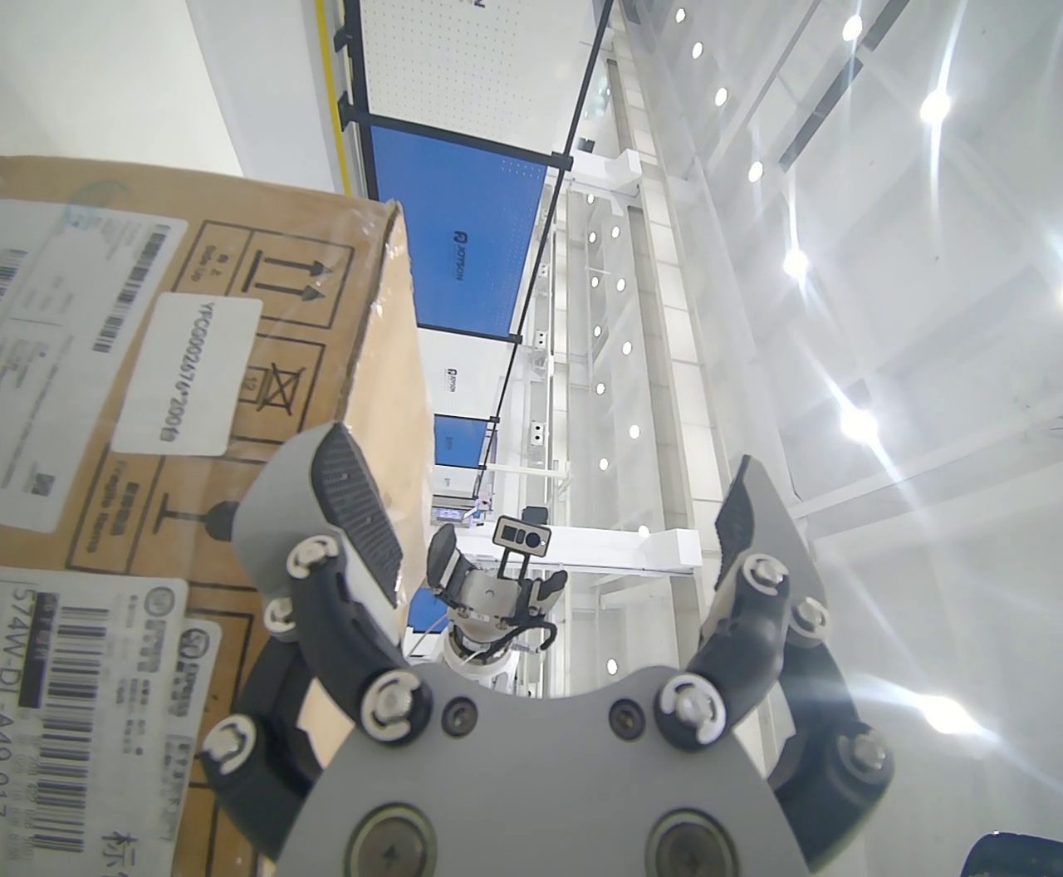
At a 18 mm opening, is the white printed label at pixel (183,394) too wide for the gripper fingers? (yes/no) yes
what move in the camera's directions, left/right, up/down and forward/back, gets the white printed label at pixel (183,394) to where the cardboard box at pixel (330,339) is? 34 mm to the right; 18 mm up; 15 mm forward
